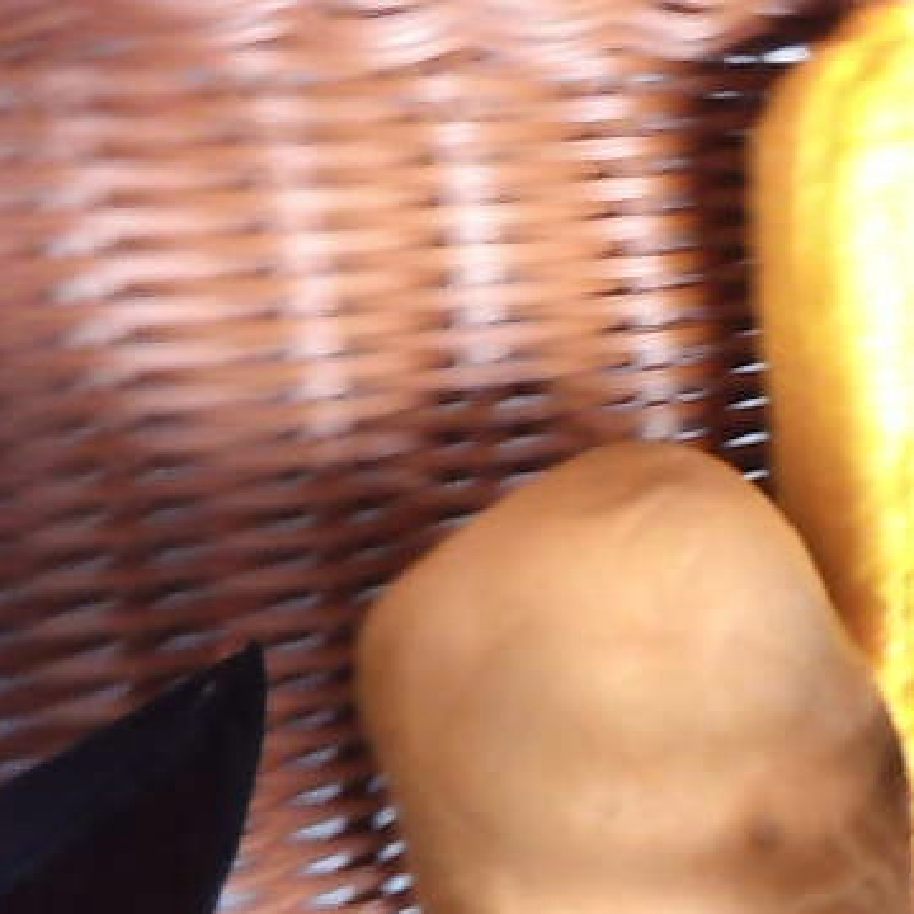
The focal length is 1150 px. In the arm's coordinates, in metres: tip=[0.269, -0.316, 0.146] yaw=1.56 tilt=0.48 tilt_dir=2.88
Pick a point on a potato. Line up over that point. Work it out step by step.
Potato: pixel (633, 755)
Where the gripper would land: (600, 682)
Offset right in the image ≈ 0.002 m
Offset up in the image ≈ -0.006 m
Image right, in the arm's axes = (cos(yaw), sin(yaw)) = (cos(1.56), sin(1.56)) = (0.011, 1.000)
Image up, in the arm's axes = (-sin(yaw), cos(yaw)) = (-1.000, 0.011)
Move = offset right · image right + offset up · image up = 0.002 · (0.011, 1.000) + (-0.006) · (-1.000, 0.011) = (0.006, 0.002) m
Goal = tip + move = (0.269, -0.316) + (0.006, 0.002) = (0.275, -0.314) m
Distance to move = √(0.006² + 0.002²) = 0.006 m
Lined up before the move (within 0.02 m)? 0.006 < 0.02, so yes
